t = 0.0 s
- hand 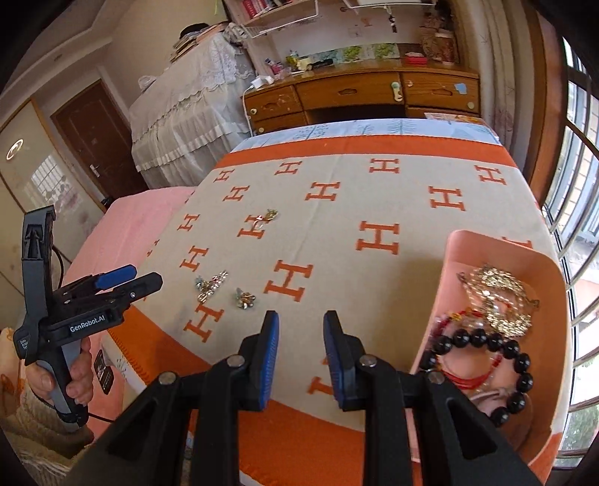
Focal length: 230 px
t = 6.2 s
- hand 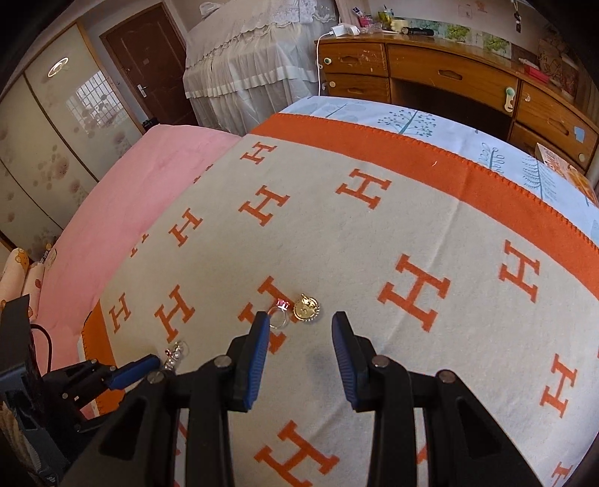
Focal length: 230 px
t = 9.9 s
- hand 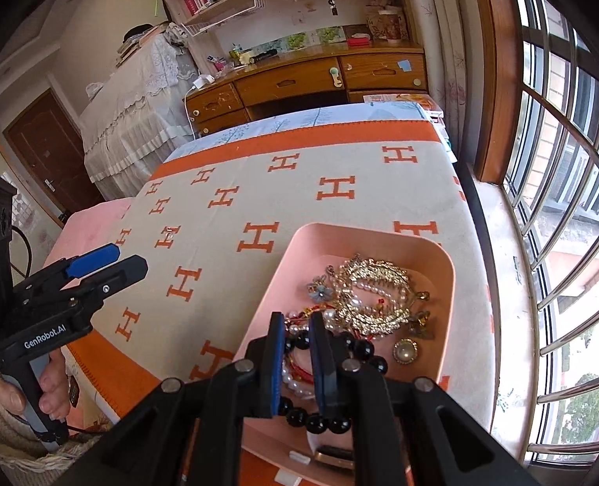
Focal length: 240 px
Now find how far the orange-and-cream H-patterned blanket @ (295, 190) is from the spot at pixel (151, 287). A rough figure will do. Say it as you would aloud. Twenty-four centimetres.
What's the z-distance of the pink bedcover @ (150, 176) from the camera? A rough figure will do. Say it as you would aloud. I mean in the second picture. Seventy-two centimetres.
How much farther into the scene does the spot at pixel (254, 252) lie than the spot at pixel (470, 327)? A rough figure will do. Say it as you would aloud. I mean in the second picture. Nine centimetres.
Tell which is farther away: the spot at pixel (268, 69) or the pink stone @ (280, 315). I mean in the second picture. The spot at pixel (268, 69).
